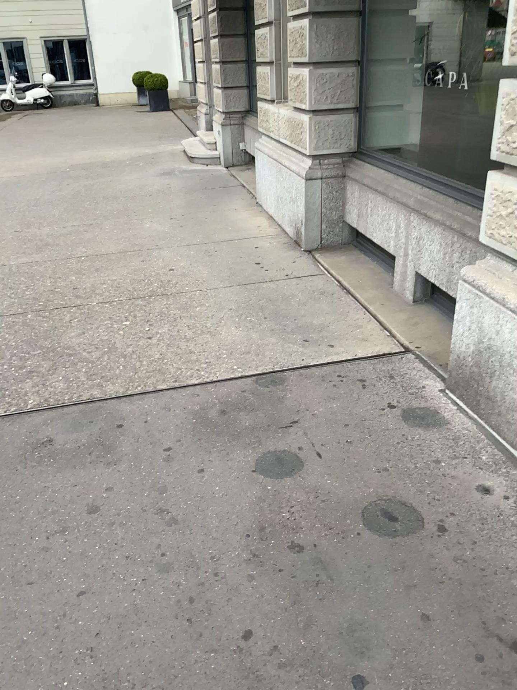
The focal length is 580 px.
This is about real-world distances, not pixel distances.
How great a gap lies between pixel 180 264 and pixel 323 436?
248 cm

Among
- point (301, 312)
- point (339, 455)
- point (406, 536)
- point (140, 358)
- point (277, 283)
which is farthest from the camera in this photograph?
point (277, 283)

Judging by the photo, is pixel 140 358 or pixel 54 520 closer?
pixel 54 520

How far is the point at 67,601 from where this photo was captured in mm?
1661

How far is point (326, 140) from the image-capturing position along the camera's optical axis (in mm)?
4395

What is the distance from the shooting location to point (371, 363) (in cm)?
289

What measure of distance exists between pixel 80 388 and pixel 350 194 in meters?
2.78

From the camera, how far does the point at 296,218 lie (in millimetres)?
4711

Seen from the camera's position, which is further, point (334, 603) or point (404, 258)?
point (404, 258)

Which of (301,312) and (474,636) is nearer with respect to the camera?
(474,636)

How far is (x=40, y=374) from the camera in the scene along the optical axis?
306 cm

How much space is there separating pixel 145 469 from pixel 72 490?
0.90 ft

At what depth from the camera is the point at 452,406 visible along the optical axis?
8.04 feet

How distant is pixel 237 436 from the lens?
238cm

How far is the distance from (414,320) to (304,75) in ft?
7.02

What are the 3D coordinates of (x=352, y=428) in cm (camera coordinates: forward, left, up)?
(238, -39, -38)

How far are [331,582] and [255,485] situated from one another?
50 centimetres

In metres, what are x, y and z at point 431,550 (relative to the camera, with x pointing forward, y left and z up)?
(1.74, -0.52, -0.64)

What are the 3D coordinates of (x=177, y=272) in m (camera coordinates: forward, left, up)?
(4.30, 0.59, 0.49)

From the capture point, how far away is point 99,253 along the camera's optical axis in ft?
15.6

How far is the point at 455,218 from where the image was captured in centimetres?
309

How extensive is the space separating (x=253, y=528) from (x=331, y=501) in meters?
0.29

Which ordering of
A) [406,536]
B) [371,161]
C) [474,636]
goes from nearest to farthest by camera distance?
[474,636] → [406,536] → [371,161]
